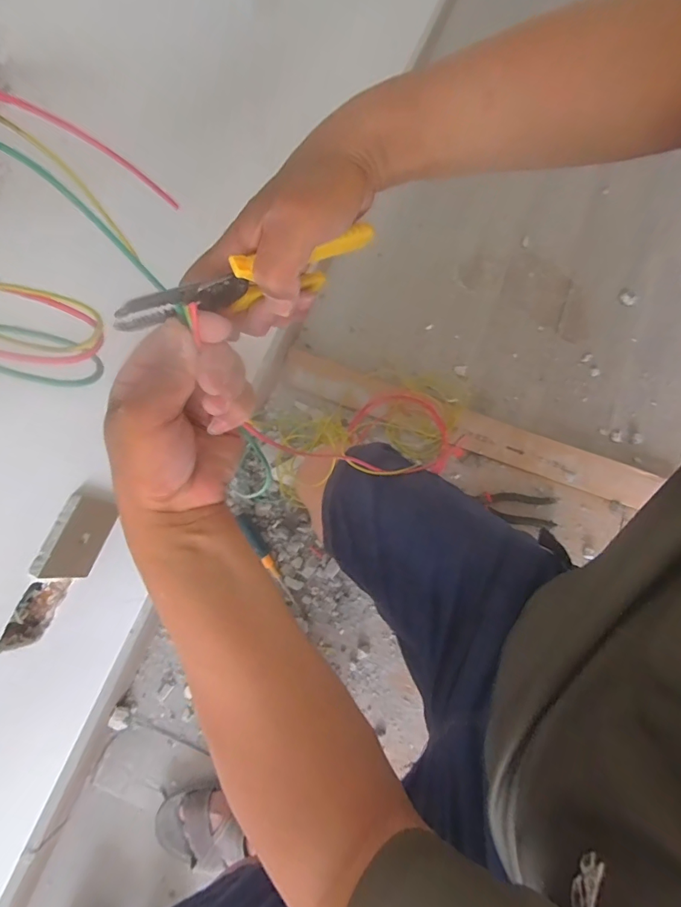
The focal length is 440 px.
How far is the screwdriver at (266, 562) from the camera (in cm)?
78.7
